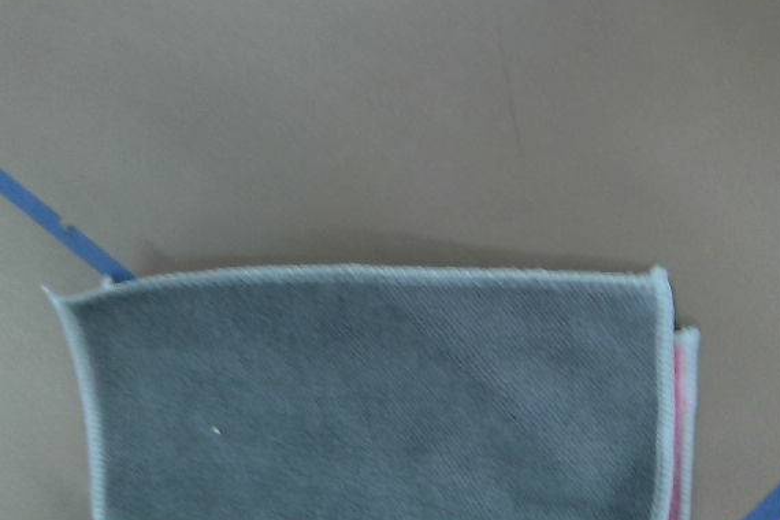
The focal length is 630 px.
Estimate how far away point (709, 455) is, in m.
0.236
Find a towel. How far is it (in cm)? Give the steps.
Location: (308, 398)
Edges: (82, 398), (694, 398)
Span in the image = 694 − 82 = 612 px
Physical span ≈ 26.3 cm
Depth = focal length × physical span / span in the image = 630 × 26.3 / 612 = 27.1 cm
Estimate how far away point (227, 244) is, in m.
0.263
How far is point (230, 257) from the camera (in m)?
0.264
